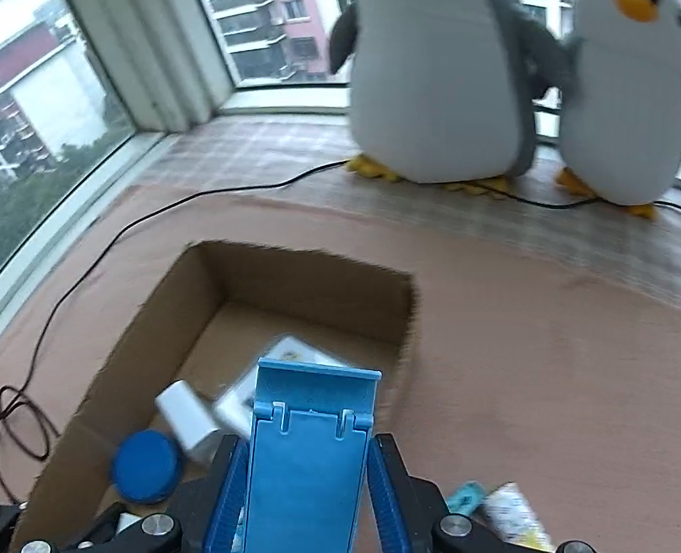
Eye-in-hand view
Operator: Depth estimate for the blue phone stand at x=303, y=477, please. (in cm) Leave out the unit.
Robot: 11.0
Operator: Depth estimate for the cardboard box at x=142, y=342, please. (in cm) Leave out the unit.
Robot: 25.2
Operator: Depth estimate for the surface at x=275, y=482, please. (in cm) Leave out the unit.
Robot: 10.8
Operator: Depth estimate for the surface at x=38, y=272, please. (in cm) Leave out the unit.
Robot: 41.7
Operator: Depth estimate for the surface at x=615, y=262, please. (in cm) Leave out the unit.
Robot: 28.7
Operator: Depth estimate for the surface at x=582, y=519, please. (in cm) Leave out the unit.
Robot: 17.5
